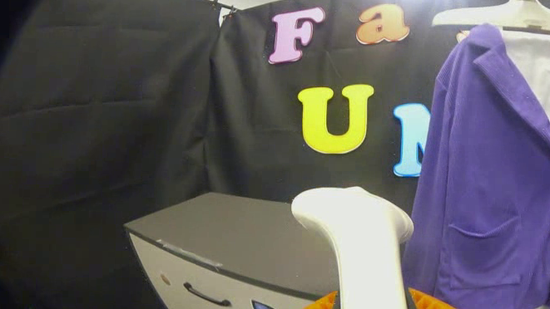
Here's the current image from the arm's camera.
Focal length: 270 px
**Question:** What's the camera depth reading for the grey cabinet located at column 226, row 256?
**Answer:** About 16.6 inches

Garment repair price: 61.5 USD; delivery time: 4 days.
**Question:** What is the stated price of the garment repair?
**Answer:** The stated price of the garment repair is 61.5 USD.

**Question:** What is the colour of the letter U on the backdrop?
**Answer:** Bright yellow.

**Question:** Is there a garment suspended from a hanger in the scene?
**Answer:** Yes, a garment is suspended from a hanger on the right.

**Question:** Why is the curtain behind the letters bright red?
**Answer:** The curtain is black, not red.

